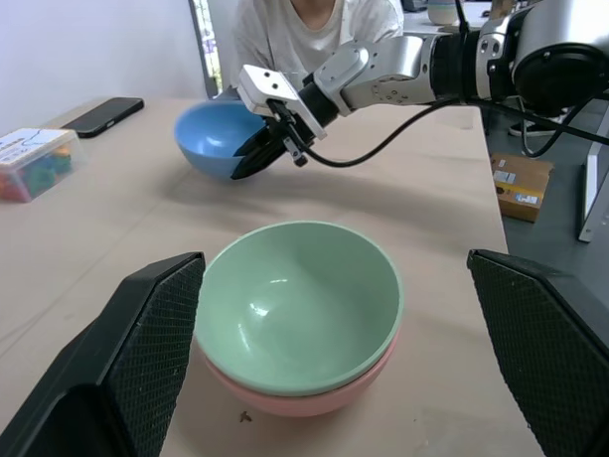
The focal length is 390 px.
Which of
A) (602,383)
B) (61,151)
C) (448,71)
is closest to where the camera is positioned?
(602,383)

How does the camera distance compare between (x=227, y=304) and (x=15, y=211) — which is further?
(x=15, y=211)

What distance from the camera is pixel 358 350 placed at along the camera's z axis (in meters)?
0.270

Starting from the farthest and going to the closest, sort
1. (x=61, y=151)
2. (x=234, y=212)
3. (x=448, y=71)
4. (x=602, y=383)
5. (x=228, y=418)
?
(x=61, y=151)
(x=234, y=212)
(x=448, y=71)
(x=228, y=418)
(x=602, y=383)

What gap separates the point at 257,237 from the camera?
31.4cm

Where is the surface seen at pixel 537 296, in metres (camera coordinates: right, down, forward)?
(0.044, 0.013, 0.074)

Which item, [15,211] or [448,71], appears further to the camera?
[15,211]

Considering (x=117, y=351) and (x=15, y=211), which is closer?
(x=117, y=351)

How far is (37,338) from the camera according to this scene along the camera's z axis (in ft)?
1.093

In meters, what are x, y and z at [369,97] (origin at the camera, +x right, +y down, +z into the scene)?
(0.067, -0.135, 0.408)

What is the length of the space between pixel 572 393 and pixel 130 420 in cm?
7.3

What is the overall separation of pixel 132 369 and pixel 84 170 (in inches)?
24.75

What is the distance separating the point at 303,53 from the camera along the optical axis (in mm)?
1083

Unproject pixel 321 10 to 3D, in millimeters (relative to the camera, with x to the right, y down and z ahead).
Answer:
(44, -567, 1021)

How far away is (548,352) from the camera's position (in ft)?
0.235

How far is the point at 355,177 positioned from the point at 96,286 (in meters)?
0.316

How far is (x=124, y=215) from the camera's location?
485mm

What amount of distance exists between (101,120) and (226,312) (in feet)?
2.067

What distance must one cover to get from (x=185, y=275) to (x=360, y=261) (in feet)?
0.730

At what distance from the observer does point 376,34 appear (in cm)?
102.9

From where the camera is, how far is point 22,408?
5.4cm

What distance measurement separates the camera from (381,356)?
231mm

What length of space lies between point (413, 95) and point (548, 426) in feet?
1.185
